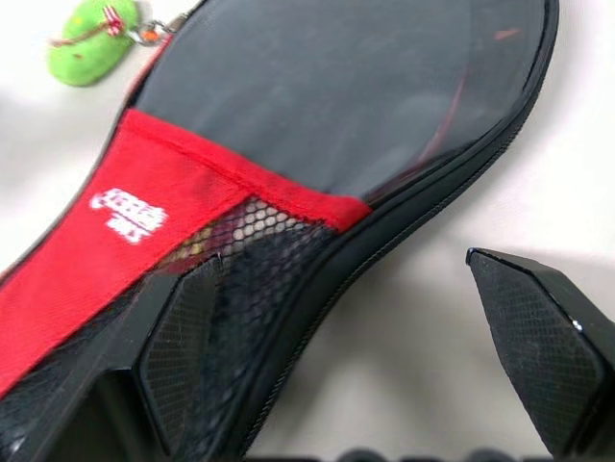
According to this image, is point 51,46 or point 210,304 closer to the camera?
point 210,304

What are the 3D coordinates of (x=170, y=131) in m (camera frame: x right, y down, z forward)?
(-0.053, -0.040, 0.151)

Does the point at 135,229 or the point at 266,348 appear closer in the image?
the point at 266,348

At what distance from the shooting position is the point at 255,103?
0.491ft

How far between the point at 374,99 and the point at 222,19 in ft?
0.300

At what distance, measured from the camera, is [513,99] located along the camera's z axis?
123 mm

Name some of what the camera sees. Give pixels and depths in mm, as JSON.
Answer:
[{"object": "case", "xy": [287, 173], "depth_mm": 128}]

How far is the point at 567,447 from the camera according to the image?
66 millimetres

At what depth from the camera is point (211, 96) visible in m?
0.158

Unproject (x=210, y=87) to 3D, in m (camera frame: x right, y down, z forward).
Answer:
(-0.039, -0.061, 0.161)

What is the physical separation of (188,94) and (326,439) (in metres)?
0.142

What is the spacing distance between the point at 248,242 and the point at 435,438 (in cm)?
7.8

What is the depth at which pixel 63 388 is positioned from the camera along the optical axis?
5.6 centimetres

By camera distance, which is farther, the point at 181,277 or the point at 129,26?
the point at 129,26

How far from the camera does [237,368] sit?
97 mm

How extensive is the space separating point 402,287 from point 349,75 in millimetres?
79

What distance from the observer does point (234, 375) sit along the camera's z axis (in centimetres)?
9.7

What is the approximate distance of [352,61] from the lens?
14.2 cm
